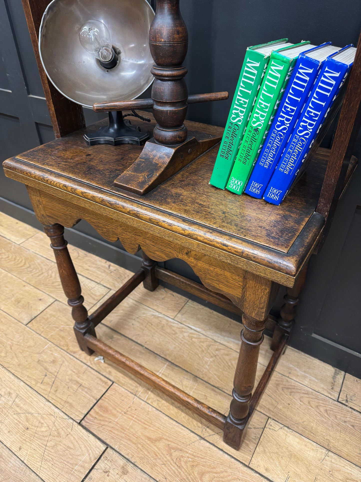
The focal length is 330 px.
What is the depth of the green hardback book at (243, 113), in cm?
70.8
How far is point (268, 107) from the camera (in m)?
0.69
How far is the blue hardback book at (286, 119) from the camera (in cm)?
67.7
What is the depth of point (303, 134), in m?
0.66
